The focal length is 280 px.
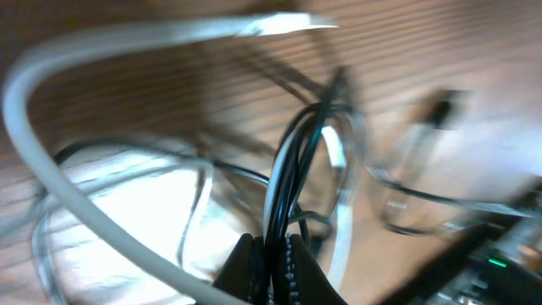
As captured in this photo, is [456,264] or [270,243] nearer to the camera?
[270,243]

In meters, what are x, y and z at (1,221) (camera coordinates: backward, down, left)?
(-0.097, 0.024, 0.096)

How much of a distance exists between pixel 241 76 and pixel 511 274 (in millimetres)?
355

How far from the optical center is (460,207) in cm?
30.1

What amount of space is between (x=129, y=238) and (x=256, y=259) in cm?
7.4

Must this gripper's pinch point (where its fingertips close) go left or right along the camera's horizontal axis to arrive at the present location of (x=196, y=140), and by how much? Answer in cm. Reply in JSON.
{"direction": "left", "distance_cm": 3.3}

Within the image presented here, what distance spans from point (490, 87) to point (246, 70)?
0.232 metres

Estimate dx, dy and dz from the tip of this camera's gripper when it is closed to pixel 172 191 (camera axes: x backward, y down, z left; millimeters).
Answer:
(-30, -16, 45)

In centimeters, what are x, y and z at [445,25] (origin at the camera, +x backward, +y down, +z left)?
(-17.6, -8.2, -11.1)

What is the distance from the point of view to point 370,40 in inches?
5.88

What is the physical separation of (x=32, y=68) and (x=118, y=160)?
0.040 meters

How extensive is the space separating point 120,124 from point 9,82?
0.033 meters

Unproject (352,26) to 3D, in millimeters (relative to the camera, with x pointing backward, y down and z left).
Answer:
(-140, -65, -41)

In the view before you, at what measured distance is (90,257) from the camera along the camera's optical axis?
4.62 inches

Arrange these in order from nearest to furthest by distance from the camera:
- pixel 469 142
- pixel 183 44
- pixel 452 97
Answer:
1. pixel 183 44
2. pixel 452 97
3. pixel 469 142

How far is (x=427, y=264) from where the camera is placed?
1.029 ft

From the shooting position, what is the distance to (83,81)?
0.306 ft

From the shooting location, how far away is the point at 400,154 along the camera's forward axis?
0.673 feet

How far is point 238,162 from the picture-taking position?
0.137 m

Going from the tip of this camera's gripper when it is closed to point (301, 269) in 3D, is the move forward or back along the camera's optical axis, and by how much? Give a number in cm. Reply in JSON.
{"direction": "back", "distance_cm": 2.8}

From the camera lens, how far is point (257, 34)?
0.117 metres

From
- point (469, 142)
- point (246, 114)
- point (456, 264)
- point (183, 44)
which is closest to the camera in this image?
point (183, 44)

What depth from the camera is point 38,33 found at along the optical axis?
0.083 meters

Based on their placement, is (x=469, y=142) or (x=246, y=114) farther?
(x=469, y=142)

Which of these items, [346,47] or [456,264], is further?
[456,264]

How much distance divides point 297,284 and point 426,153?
0.202 m

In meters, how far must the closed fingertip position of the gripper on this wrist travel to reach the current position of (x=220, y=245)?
0.065
